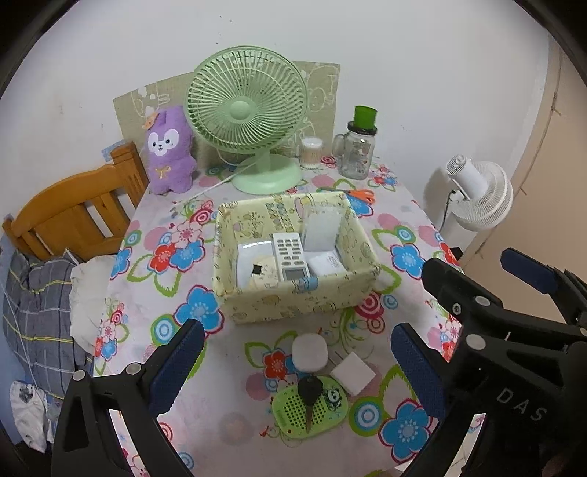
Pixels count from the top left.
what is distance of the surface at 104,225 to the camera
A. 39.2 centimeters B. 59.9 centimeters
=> B
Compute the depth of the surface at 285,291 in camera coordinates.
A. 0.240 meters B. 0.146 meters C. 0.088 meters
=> A
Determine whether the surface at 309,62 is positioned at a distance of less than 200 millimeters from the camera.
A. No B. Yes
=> A
